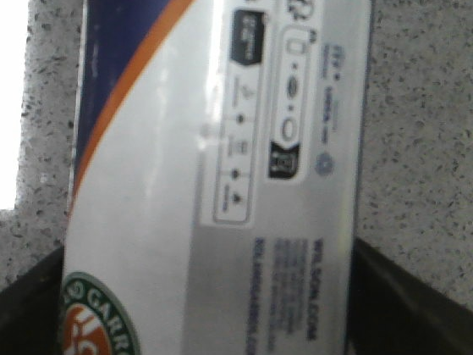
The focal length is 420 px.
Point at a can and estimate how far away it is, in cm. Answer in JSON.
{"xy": [208, 240], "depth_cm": 7.3}
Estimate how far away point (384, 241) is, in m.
0.162
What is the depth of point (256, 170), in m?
0.074
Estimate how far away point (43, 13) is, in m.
0.134
